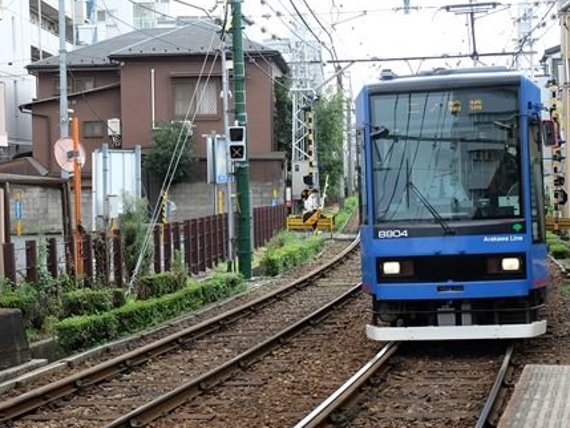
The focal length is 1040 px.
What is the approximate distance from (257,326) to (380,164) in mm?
4961

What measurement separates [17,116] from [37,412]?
4100 centimetres

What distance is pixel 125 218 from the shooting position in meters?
20.4

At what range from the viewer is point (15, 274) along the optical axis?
16.5m

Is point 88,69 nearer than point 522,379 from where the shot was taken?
No

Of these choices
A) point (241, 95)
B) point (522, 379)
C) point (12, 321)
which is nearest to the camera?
point (522, 379)

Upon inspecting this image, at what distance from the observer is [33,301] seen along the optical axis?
14232 millimetres

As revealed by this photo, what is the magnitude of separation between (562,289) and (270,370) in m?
9.83

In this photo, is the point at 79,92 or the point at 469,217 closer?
the point at 469,217

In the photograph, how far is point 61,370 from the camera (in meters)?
12.7

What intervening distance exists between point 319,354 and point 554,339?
3.23 m

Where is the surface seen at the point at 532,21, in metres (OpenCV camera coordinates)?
(8.83, -6.86, 37.71)

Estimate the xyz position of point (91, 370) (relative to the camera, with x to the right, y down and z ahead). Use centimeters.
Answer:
(-226, 182, 1200)

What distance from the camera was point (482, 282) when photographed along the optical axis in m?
12.7

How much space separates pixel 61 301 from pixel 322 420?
23.6ft

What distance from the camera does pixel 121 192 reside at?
802 inches

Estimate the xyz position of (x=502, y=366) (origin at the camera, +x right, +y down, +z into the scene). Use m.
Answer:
(2.43, 1.70, 11.65)

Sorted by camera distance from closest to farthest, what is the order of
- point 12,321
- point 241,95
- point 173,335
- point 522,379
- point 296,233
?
point 522,379 < point 12,321 < point 173,335 < point 241,95 < point 296,233

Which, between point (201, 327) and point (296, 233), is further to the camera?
point (296, 233)

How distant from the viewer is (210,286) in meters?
20.8

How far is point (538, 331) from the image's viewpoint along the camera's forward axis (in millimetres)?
12849

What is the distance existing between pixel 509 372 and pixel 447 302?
1.54 m

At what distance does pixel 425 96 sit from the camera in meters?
13.1
